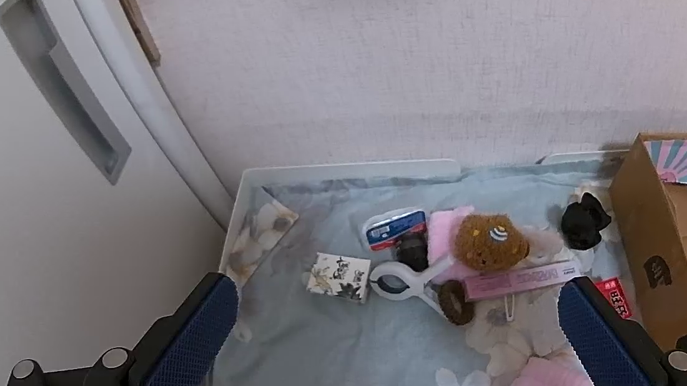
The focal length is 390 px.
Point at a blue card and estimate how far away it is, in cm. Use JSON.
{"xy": [392, 227], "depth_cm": 43.8}
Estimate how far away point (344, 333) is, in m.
0.387
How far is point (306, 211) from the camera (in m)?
0.488
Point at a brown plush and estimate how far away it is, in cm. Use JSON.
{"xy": [490, 243], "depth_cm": 36.5}
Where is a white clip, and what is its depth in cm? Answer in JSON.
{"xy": [399, 282], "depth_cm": 41.8}
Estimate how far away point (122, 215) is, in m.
0.331
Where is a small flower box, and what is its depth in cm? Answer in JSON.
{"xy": [339, 277], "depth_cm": 42.7}
